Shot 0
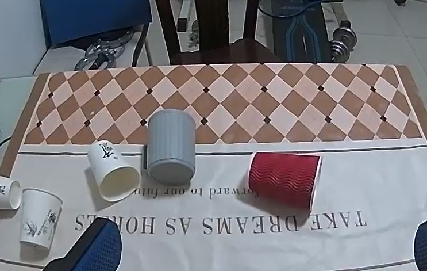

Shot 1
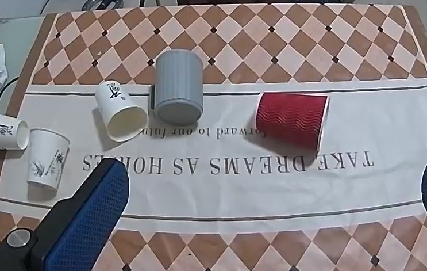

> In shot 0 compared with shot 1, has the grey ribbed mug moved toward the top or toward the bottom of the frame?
toward the bottom
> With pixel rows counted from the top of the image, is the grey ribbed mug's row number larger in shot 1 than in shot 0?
no
